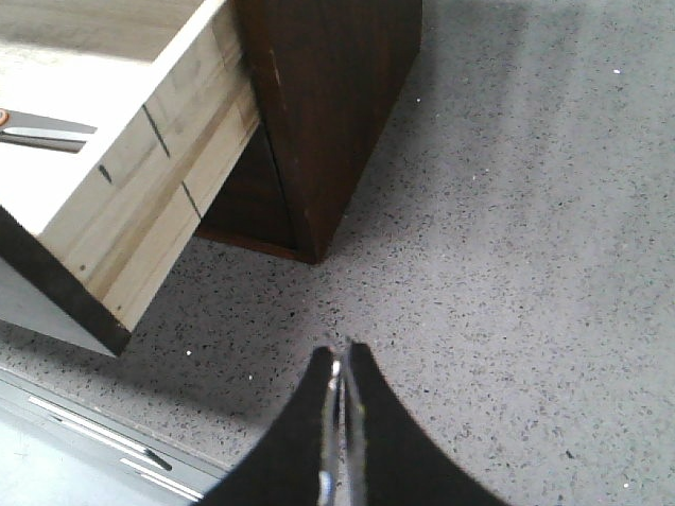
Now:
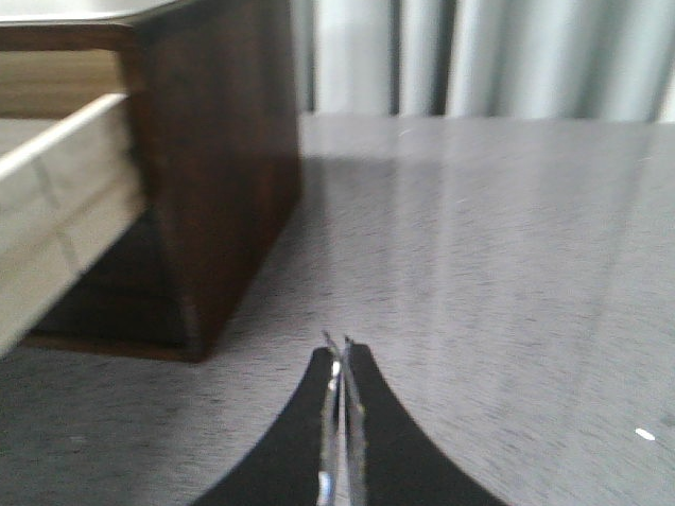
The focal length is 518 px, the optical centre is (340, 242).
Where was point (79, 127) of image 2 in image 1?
[185, 53]
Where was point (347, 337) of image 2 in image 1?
[470, 249]
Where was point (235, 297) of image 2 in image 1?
[349, 191]
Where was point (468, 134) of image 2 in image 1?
out of view
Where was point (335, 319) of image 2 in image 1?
[457, 224]
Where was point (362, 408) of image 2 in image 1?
on the gripper
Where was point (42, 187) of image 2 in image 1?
[156, 138]
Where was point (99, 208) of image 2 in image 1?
[214, 139]
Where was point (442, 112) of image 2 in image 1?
out of view
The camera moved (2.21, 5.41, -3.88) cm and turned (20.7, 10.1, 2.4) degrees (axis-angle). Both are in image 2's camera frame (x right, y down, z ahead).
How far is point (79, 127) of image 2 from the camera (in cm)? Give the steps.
In image 1: (185, 53)
Lens distortion: small
Corrected for the turn = (185, 53) rotated by (-20.7, -10.1, -2.4) degrees = (87, 251)
Shift in y = 251 − 127 = 124 px
Pixels from centre = 251 − 242 = 9 px
Depth = (focal length × move down − pixels from centre × move ahead) / shift = (518 × 5.41 − 9 × (-3.88)) / 124 = (2802.38 − (-34.92)) / 124 = 2837.3 / 124 = 22.9 cm
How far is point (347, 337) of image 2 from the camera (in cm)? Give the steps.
In image 1: (470, 249)
Lens distortion: small
Corrected for the turn = (470, 249) rotated by (-20.7, -10.1, -2.4) degrees = (385, 439)
Shift in y = 439 − 337 = 102 px
Pixels from centre = 439 − 242 = 197 px
Depth = (focal length × move down − pixels from centre × move ahead) / shift = (518 × 5.41 − 197 × (-3.88)) / 102 = (2802.38 − (-764.36)) / 102 = 3566.74 / 102 = 35.0 cm
